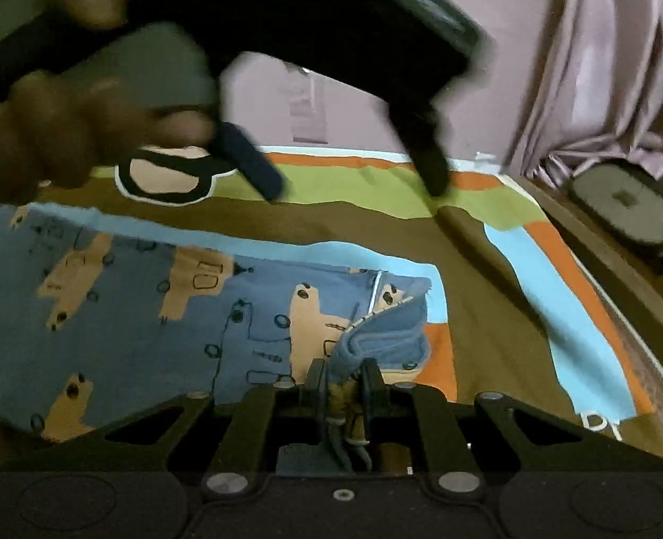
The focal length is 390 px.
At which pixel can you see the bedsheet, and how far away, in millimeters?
(498, 310), 252 millimeters

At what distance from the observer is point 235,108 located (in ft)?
1.506

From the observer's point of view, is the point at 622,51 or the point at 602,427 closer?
the point at 602,427

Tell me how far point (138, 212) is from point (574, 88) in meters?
0.520

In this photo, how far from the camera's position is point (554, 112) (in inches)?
17.03

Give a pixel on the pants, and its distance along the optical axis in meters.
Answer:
(138,310), 0.212 meters

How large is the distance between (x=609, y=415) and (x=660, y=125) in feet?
1.468

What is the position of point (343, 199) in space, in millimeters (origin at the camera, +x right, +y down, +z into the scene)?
(11, -63, 352)

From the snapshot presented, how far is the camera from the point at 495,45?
444mm

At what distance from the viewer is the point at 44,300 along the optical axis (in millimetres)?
199

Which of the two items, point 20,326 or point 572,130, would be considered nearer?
point 20,326

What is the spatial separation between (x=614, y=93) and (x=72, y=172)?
0.576 m

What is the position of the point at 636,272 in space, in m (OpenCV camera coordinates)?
(0.300, 0.003, 0.305)

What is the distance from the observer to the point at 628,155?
0.418 meters

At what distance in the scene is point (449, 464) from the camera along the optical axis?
0.196 ft

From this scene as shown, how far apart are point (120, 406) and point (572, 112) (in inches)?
22.25

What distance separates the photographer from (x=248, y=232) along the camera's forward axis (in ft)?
0.982

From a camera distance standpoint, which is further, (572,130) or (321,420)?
(572,130)

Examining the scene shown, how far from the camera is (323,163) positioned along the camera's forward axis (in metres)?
0.412

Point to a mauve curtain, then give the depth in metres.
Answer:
(620, 41), 0.347 metres
